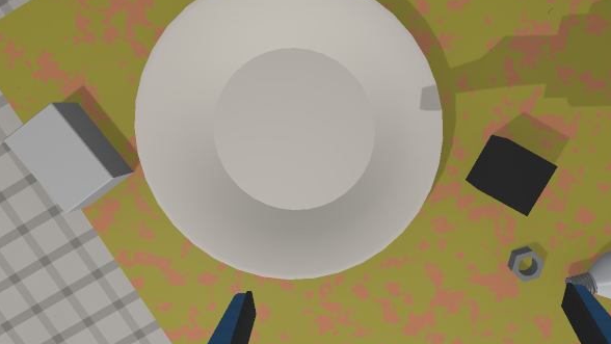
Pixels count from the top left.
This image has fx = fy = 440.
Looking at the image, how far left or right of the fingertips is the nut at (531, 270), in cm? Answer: 8.2 cm right
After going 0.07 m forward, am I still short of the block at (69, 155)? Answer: yes
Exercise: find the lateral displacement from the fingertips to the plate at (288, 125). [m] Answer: 0.052 m left
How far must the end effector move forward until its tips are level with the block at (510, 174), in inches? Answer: 4.0 in
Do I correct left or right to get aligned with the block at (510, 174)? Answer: right
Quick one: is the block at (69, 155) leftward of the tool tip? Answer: yes
